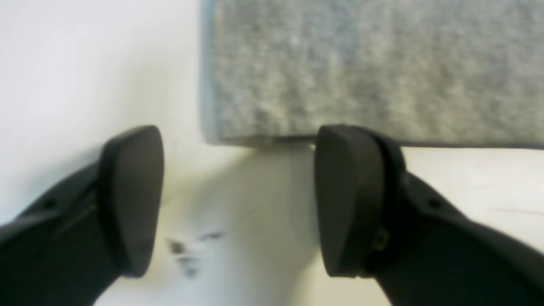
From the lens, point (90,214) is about 2.9 inches away.
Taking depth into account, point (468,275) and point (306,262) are 2.2 inches apart.
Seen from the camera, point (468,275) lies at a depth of 2.5 inches.
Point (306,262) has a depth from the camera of 4.5 inches.
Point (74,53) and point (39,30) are 0.6 inches apart.
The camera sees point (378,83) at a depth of 5.0 inches.
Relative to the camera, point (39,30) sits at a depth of 4.8 inches.
